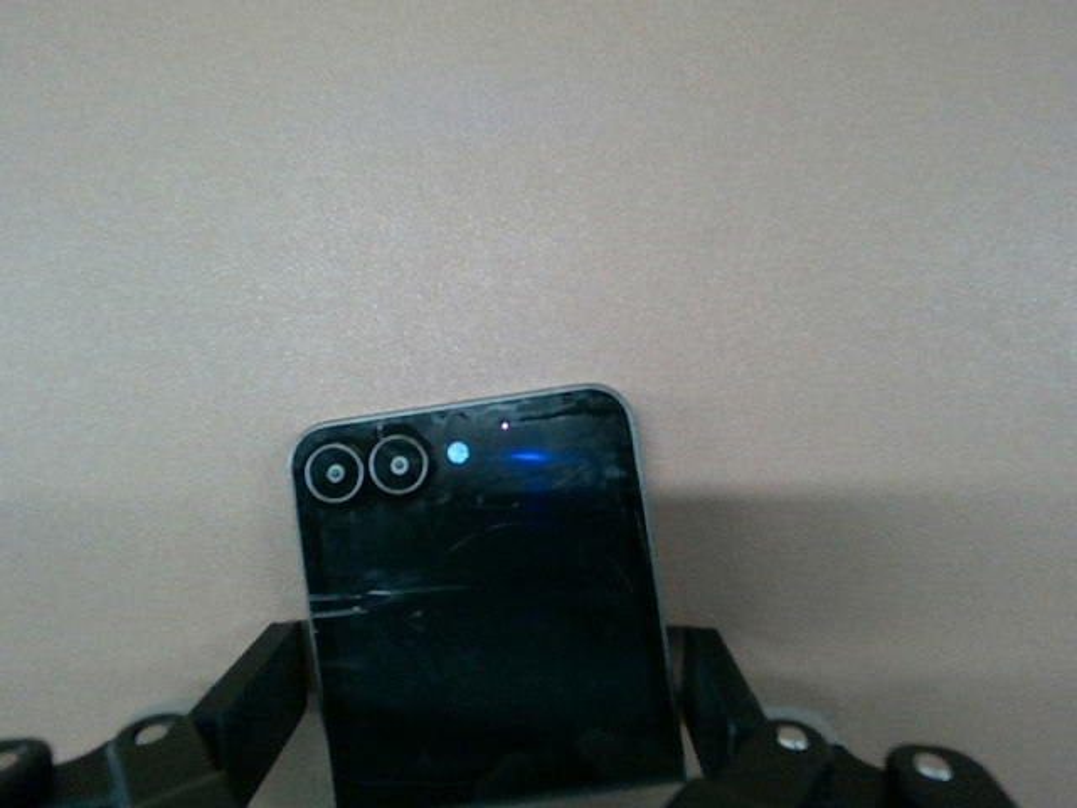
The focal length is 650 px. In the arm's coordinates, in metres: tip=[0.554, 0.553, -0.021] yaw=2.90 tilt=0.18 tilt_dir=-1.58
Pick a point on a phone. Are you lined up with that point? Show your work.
Phone: pixel (492, 655)
Where the gripper would land: (499, 643)
Offset right in the image ≈ 0.001 m
Offset up in the image ≈ 0.008 m
Image right, in the arm's axes = (cos(yaw), sin(yaw)) = (cos(2.90), sin(2.90)) = (-0.971, 0.239)
Image up, in the arm's axes = (-sin(yaw), cos(yaw)) = (-0.239, -0.971)
Move = offset right × image right + offset up × image up = 0.001 × (-0.971, 0.239) + 0.008 × (-0.239, -0.971) = (-0.003, -0.008) m
Target = tip + move = (0.554, 0.553) + (-0.003, -0.008) = (0.551, 0.545) m
Distance to move = √((-0.003)² + (-0.008)²) = 0.009 m
Lined up (within 0.02 m)? 0.009 < 0.02, so yes
